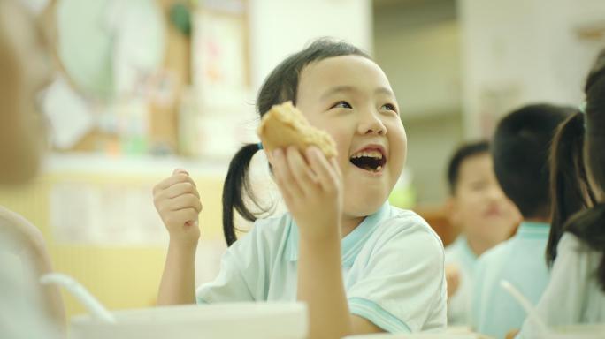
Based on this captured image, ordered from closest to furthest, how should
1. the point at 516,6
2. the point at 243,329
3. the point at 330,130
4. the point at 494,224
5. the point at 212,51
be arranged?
the point at 243,329 → the point at 330,130 → the point at 494,224 → the point at 212,51 → the point at 516,6

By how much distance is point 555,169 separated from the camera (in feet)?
4.31

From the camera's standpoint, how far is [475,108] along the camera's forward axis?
16.3ft

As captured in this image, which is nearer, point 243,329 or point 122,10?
point 243,329

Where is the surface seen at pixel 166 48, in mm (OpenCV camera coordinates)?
(-546, -489, 3176)

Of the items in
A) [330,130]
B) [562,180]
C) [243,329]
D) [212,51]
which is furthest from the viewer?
[212,51]

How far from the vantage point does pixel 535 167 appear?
1.86 metres

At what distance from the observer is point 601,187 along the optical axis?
1.01m

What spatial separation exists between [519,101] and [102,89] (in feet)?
9.16

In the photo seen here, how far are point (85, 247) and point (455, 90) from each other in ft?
14.1

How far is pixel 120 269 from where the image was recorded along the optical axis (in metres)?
2.82

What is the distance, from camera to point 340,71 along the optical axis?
1137 mm

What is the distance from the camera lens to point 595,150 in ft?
3.23

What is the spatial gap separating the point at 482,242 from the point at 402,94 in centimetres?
409

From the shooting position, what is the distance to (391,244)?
1.05 m

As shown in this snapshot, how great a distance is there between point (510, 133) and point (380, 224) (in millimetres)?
874

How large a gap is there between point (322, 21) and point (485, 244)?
158 cm

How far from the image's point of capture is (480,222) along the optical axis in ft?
8.93

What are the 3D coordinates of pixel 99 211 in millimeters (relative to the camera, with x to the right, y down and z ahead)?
(-728, 151, 2834)

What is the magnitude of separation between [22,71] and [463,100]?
19.5ft

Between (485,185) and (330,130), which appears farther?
(485,185)

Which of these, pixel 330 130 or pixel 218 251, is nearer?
pixel 330 130

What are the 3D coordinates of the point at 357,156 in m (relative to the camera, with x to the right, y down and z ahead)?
(0.08, -0.02, 1.10)
